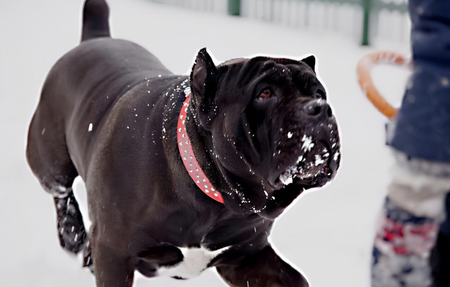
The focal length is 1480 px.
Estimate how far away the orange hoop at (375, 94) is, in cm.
310.6
